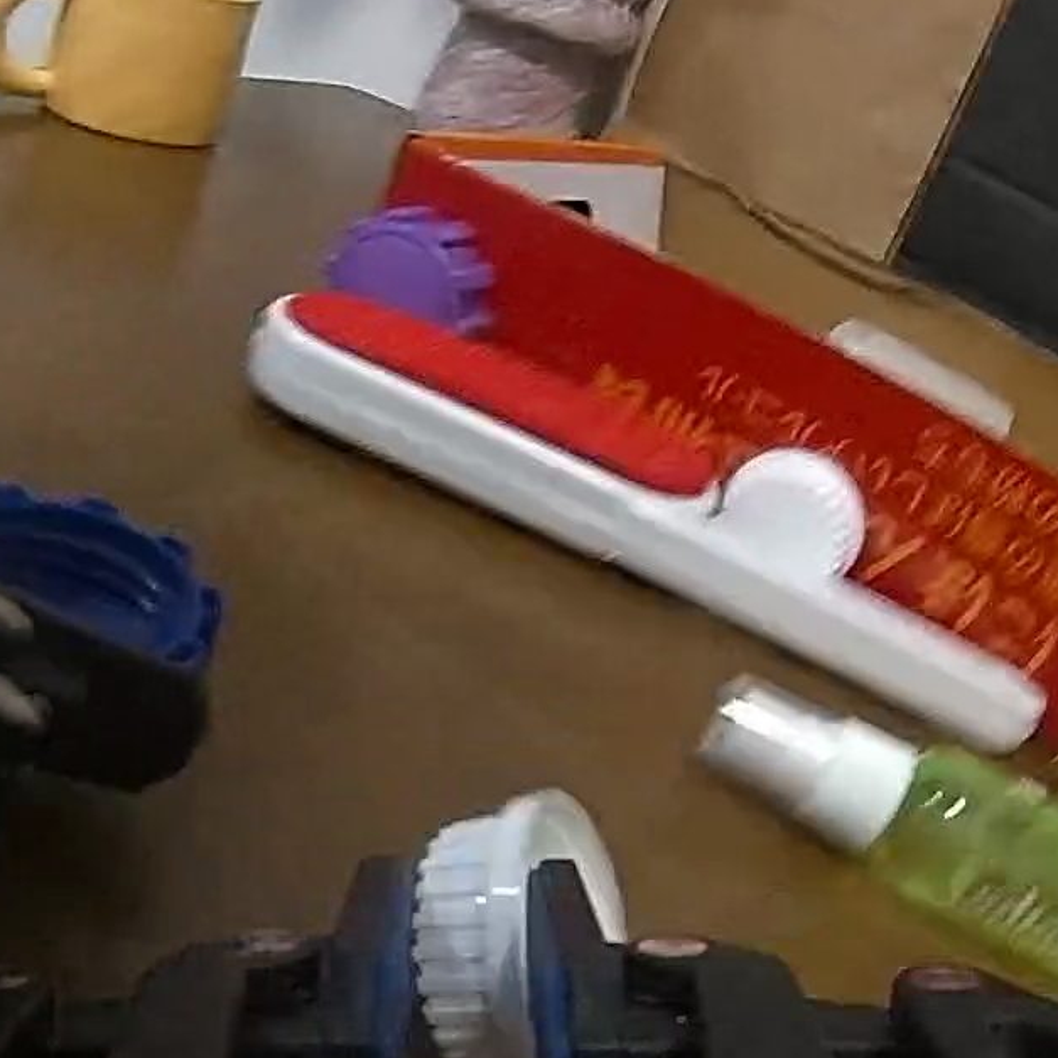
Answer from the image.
Once the image is turned upside down by a half-turn rotation, is the white cap at <836, 771> on the right or left of the purple toothed disc? -> left
In a horizontally flipped copy of this image, which side of the purple toothed disc would the white cap at <836, 771> be on, left or right? -> left
Is the sign of range_to(the purple toothed disc) minus range_to(the white cap at <836, 771>) positive or negative? -> positive
With a gradient filter shading the lower part of the frame, which of the white cap at <836, 771> or the purple toothed disc receives heavier shading? -> the white cap
